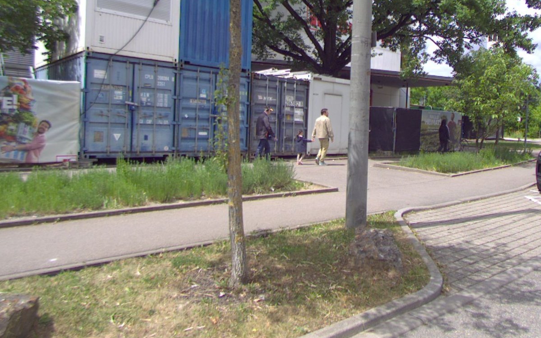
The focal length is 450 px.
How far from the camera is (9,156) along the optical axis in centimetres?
1069

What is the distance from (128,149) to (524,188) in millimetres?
9971

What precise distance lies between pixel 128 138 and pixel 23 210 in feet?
20.2

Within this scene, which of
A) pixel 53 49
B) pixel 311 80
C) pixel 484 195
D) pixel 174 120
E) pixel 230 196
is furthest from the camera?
pixel 311 80

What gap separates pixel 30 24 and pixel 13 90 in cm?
186

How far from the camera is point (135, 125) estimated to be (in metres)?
12.3

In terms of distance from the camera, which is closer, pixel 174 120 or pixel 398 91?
pixel 174 120

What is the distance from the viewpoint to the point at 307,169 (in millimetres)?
12235

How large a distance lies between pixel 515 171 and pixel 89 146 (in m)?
12.0

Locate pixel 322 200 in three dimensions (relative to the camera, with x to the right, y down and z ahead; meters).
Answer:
(0.91, 0.51, 7.74)

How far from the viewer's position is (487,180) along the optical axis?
10.9 m

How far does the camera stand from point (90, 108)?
11662mm

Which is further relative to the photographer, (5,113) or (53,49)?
(53,49)

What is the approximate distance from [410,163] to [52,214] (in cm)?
1002

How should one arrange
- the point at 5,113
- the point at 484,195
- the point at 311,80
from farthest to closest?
the point at 311,80 > the point at 5,113 > the point at 484,195

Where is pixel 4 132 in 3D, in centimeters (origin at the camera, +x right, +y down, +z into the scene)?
(-584, -81, 1062)

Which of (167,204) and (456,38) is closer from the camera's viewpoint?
(167,204)

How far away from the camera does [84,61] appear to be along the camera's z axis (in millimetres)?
11351

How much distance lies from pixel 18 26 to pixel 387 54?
30473 mm

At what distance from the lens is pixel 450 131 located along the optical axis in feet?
62.0

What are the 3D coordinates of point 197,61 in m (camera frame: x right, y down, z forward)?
(-2.09, -3.02, 13.15)

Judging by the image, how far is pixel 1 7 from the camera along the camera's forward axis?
11.5 metres

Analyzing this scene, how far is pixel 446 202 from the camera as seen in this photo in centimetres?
811
